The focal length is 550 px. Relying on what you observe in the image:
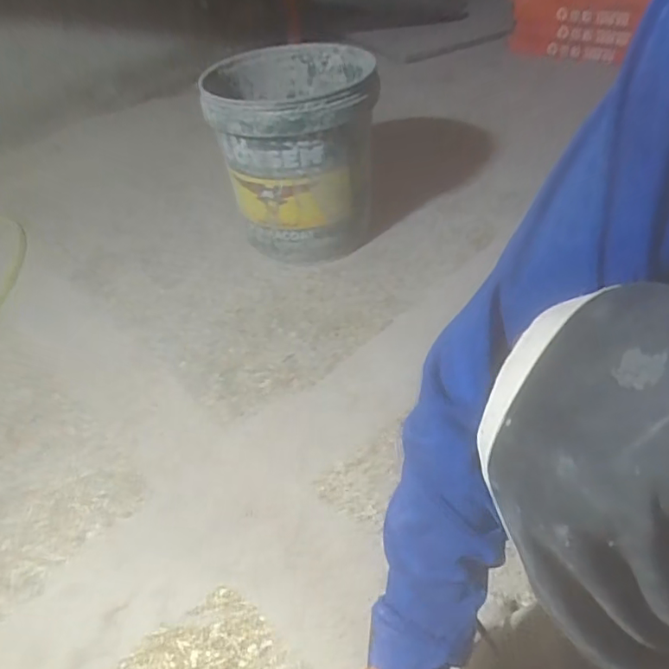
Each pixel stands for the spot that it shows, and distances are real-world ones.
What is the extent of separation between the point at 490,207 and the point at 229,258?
0.58 metres

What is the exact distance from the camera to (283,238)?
1026 mm

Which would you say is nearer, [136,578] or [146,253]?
[136,578]

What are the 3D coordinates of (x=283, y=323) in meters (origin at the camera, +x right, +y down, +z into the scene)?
(-0.088, -0.019, 0.952)

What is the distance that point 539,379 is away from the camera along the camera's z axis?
0.22 meters

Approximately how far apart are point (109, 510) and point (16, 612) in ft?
0.46

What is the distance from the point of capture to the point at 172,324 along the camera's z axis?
0.97 m

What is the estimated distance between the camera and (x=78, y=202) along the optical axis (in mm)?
1305

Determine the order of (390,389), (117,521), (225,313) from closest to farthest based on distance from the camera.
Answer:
(117,521) < (390,389) < (225,313)

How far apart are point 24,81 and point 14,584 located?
1.28 meters

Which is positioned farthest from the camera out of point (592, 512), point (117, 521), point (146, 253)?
point (146, 253)

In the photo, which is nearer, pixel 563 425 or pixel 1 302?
pixel 563 425

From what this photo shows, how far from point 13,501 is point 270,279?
0.54 m

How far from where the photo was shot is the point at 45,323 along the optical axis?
3.241 ft

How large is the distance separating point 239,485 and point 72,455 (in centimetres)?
25.3

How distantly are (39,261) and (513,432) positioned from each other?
3.720 feet

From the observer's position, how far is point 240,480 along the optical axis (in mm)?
723

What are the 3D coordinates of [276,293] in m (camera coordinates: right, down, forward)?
(-0.107, -0.075, 1.010)

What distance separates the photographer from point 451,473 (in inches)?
13.86

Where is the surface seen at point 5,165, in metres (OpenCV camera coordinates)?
(-0.831, -0.427, 1.389)

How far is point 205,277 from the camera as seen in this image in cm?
108.5

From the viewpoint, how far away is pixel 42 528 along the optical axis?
69.3 cm

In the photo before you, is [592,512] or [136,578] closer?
[592,512]
